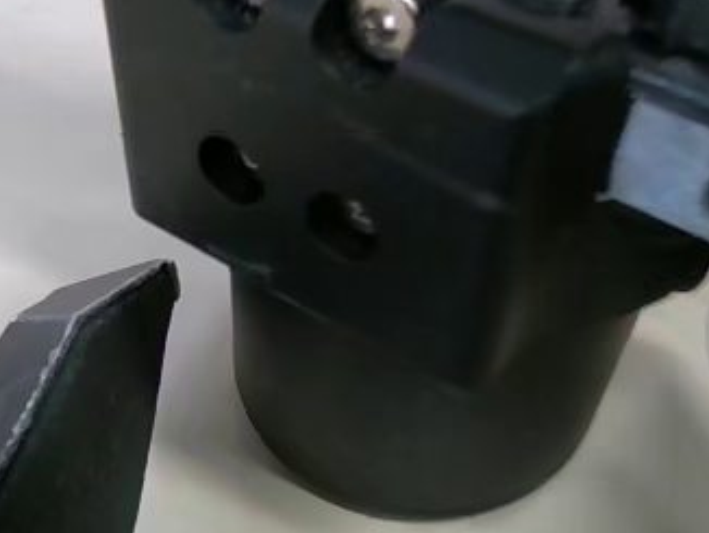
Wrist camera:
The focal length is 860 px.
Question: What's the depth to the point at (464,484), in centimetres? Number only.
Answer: 9.3

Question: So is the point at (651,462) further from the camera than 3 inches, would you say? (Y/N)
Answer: Y

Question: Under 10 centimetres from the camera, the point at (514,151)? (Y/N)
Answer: Y

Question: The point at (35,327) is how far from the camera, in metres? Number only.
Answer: 0.077

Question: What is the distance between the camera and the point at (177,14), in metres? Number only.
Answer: 0.062

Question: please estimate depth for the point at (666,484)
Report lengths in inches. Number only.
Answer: 4.1

